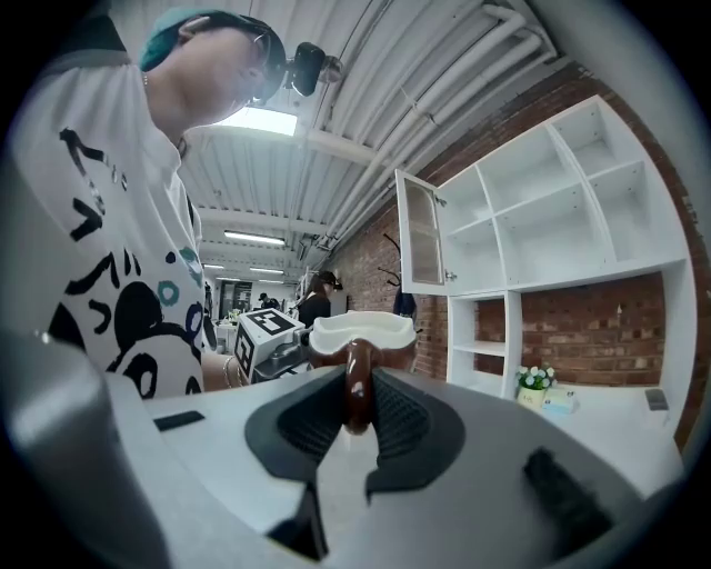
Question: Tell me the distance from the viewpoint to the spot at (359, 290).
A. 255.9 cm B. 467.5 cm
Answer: A. 255.9 cm

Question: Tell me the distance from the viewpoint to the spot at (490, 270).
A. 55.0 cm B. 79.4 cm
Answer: B. 79.4 cm

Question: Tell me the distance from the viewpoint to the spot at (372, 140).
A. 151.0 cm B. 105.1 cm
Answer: A. 151.0 cm

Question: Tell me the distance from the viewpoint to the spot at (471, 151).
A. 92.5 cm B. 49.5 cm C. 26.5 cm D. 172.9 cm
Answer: A. 92.5 cm

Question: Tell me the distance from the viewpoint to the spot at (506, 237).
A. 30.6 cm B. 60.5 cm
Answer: B. 60.5 cm

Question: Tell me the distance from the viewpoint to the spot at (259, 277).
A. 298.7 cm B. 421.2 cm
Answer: B. 421.2 cm

